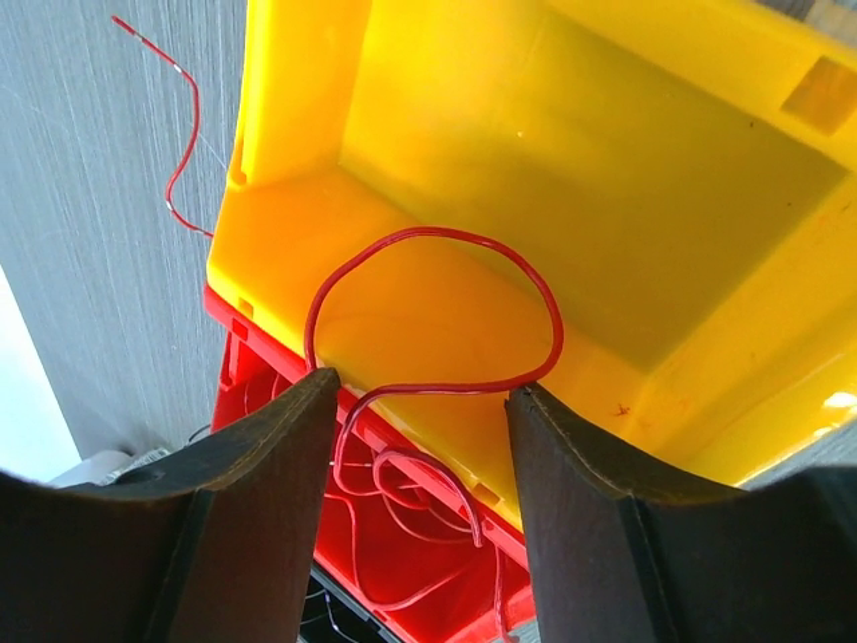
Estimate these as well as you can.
[request] How far is the yellow bin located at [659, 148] from where the fingertips are? A rough figure will do. Tell me briefly.
[reply] Around 4 in to the yellow bin.
